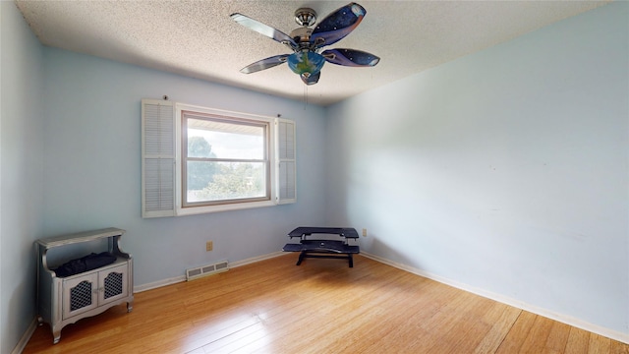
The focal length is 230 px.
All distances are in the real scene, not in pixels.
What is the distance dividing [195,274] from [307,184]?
204 cm

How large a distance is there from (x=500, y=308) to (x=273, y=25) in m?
3.20

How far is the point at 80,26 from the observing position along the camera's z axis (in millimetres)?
1855

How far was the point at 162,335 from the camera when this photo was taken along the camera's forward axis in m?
1.80

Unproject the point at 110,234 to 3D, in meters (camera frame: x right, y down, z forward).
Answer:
(-1.86, 0.52, 2.10)

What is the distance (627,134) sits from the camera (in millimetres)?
1657

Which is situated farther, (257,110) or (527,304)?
(257,110)

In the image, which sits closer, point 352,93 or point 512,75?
point 512,75

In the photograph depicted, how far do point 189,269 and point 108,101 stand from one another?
6.64 feet

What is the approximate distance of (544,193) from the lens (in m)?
2.00

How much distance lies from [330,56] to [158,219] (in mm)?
2517

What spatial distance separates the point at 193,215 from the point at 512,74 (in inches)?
146

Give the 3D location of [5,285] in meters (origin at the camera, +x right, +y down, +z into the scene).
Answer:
(-1.98, 0.70, 1.48)

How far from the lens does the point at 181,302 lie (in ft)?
7.48

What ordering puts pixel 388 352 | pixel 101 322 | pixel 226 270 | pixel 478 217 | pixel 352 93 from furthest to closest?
pixel 352 93, pixel 226 270, pixel 478 217, pixel 101 322, pixel 388 352

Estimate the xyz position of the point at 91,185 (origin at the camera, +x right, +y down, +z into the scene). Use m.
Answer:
(-2.21, 0.08, 2.29)

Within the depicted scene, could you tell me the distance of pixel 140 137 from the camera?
8.27 feet

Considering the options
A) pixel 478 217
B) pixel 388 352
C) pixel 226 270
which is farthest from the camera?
pixel 226 270

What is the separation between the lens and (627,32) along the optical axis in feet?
5.42

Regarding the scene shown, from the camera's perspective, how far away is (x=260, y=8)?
5.52 feet

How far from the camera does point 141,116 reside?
2512 millimetres

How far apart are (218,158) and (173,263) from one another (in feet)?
4.44

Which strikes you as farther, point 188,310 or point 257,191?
point 257,191
